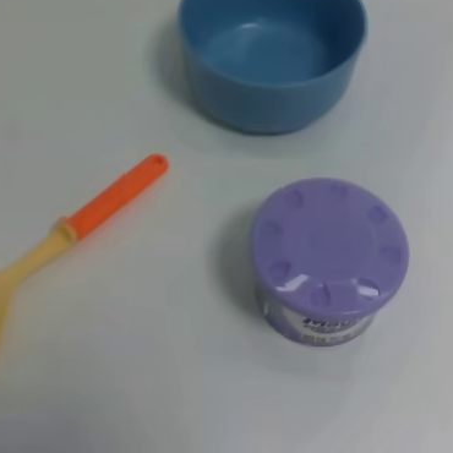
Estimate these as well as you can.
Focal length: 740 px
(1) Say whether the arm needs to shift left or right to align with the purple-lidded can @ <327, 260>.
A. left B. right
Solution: B. right
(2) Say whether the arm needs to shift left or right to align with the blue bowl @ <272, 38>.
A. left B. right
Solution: B. right
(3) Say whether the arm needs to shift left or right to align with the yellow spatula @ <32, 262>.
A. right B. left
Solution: B. left
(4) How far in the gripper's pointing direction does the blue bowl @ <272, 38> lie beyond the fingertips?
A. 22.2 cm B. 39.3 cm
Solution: B. 39.3 cm
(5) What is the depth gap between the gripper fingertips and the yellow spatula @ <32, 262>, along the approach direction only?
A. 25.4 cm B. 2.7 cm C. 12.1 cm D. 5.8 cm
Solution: A. 25.4 cm
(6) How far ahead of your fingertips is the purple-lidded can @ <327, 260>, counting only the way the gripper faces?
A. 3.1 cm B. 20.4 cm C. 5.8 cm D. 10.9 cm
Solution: B. 20.4 cm
